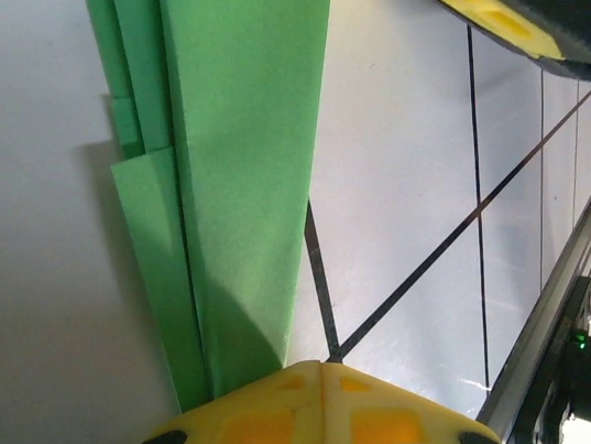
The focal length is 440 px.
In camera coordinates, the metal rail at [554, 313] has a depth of 0.312m.
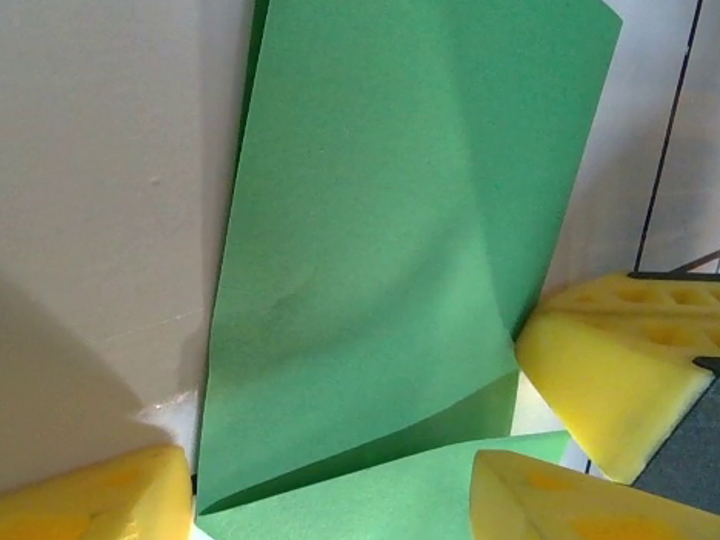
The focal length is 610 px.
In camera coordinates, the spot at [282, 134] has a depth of 0.088m.
